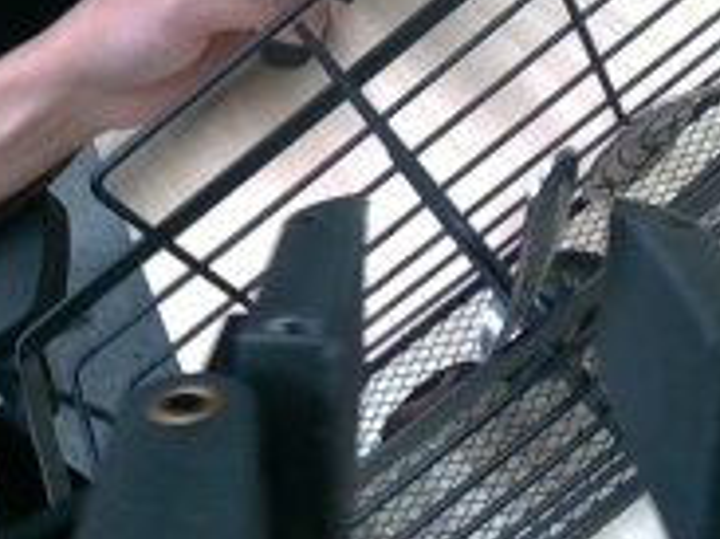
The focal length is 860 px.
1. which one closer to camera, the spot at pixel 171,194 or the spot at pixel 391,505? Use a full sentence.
In this photo, of the spot at pixel 171,194 and the spot at pixel 391,505, the one closer to the camera is the spot at pixel 391,505.
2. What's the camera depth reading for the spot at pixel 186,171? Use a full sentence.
The spot at pixel 186,171 is at a depth of 40.2 cm.
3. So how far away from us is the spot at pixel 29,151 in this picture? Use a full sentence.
The range from the camera to the spot at pixel 29,151 is 36.0 cm.
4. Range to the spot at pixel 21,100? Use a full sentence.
The camera depth at the spot at pixel 21,100 is 34.9 cm.
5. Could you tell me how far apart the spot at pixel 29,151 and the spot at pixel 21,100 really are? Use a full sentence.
The distance from the spot at pixel 29,151 to the spot at pixel 21,100 is 2.2 cm.
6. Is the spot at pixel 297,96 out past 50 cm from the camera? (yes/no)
no
